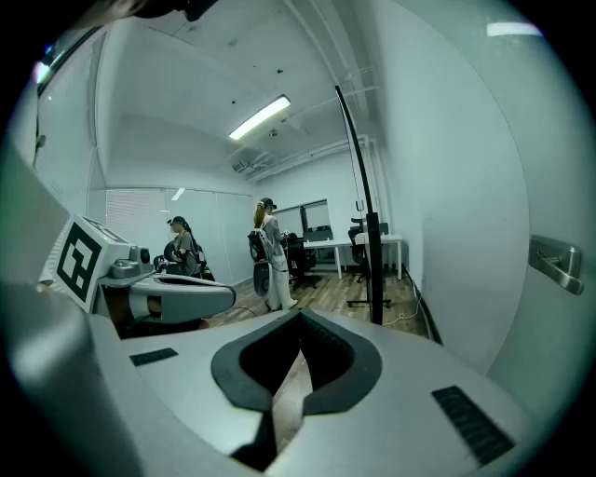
the point at column 394, row 226 depth beyond the point at column 262, row 280: 95 centimeters.
estimated depth of the point at column 209, row 126: 240 centimeters.
the point at column 336, row 230 camera depth: 341 centimeters.
the point at column 394, row 226 to the point at column 209, row 126 straight line: 481 centimeters.
